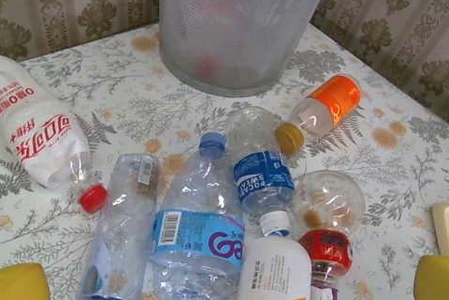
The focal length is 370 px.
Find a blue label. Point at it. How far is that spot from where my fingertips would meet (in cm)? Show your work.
Where the fingertips would meet: pixel (228, 278), depth ≈ 9.4 cm
Blue label: pixel (183, 231), depth ≈ 35.0 cm
Ahead = object depth - fingertip depth = 35.0 - 9.4 = 25.6 cm
Right of the fingertips ≈ -3.8 cm
Down from the fingertips ≈ 4.8 cm
Distance = √(ahead² + right² + down²) = √(25.6² + (-3.8)² + 4.8²) = 26.3 cm
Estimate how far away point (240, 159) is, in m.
0.426
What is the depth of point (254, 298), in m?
0.310
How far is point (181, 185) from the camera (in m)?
0.399
